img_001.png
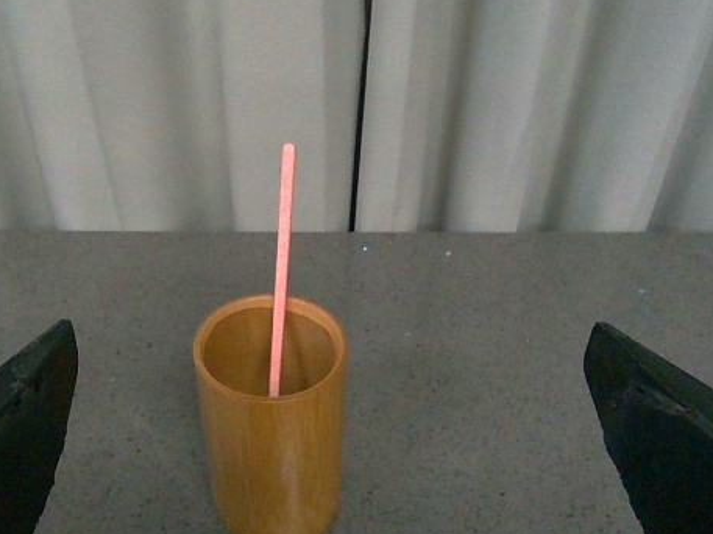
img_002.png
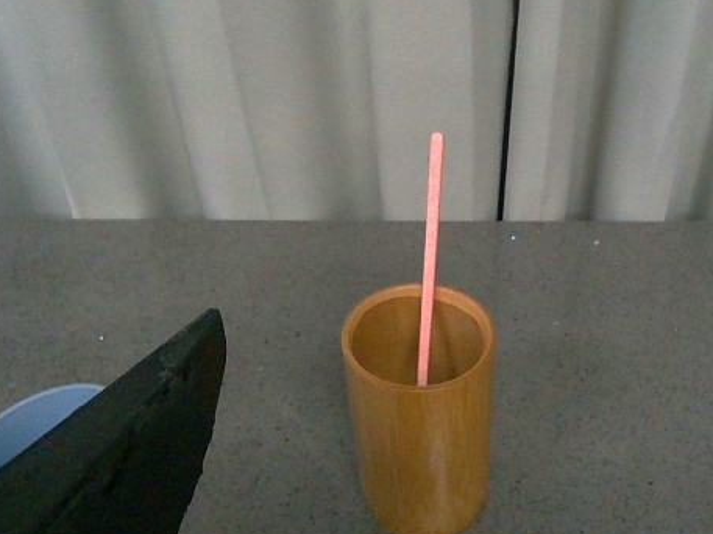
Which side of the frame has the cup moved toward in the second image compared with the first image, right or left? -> Right.
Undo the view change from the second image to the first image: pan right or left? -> Left.
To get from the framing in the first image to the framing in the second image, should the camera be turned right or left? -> Left.
